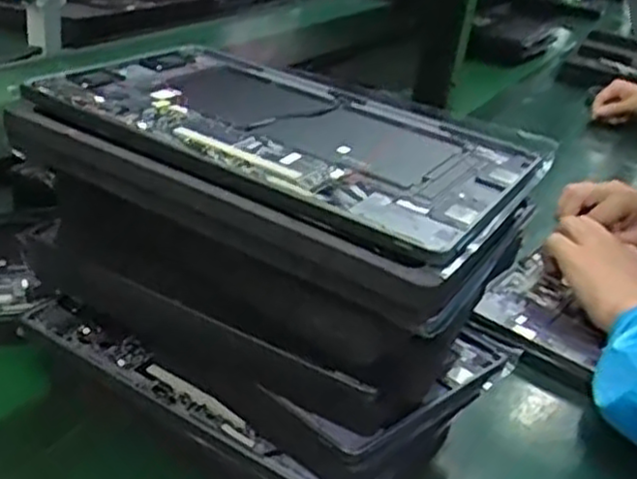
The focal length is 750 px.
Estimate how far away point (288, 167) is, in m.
0.437
